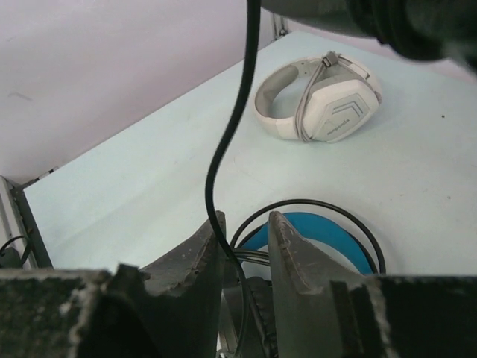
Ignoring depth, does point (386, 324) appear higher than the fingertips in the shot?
no
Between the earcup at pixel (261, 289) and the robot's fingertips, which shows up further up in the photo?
the robot's fingertips
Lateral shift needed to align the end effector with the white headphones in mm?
134mm right
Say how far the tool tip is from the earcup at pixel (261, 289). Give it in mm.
156mm
